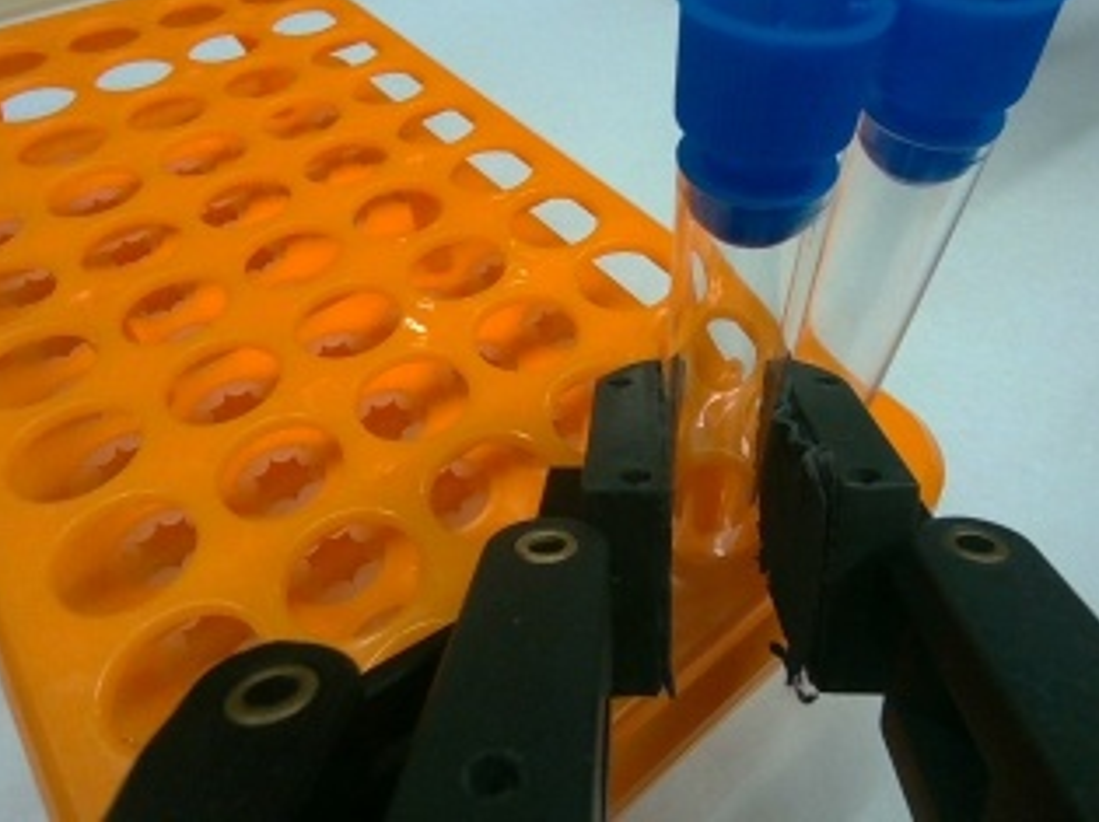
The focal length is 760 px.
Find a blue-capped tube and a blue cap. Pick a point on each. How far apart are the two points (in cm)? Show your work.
Blue-capped tube: at (960, 47), depth ≈ 5.6 cm
Blue cap: at (782, 40), depth ≈ 4.7 cm
Difference across the image ≈ 1.6 cm
Depth difference = 5.6 - 4.7 = 0.9 cm
Straight-line distance = sqrt(difference across the image^2 + depth difference^2) = sqrt(1.6^2 + 0.9^2) = 1.8 cm
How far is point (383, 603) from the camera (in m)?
0.103
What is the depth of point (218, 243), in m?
0.146
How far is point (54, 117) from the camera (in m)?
0.172
